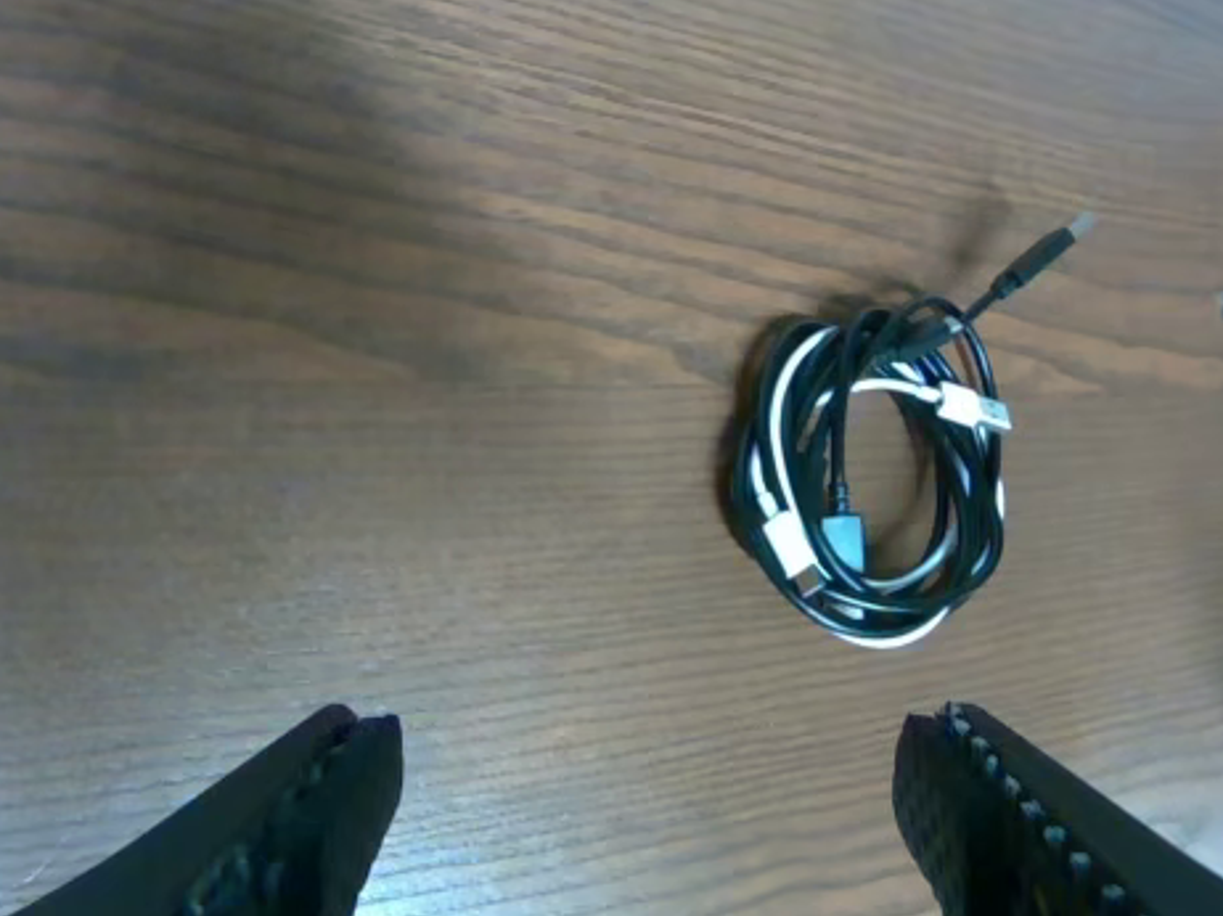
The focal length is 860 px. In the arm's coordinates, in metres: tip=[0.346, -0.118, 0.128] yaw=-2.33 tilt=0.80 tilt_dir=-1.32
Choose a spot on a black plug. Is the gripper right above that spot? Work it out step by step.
Black plug: pixel (1046, 247)
Spot straight below the gripper: (384, 681)
Error right in the picture ≈ 0.210 m
Error up in the picture ≈ 0.145 m
Picture right, in the arm's axes = (cos(yaw), sin(yaw)) = (cos(-2.33), sin(-2.33)) = (-0.688, -0.725)
Picture up, in the arm's axes = (-sin(yaw), cos(yaw)) = (0.725, -0.688)
Move = error right × picture right + error up × picture up = 0.210 × (-0.688, -0.725) + 0.145 × (0.725, -0.688) = (-0.039, -0.252) m
Goal = tip + move = (0.346, -0.118) + (-0.039, -0.252) = (0.307, -0.370) m
Length of the move = √((-0.039)² + (-0.252)²) = 0.255 m
Lined up (within 0.02 m)? 0.255 ≥ 0.02, so no
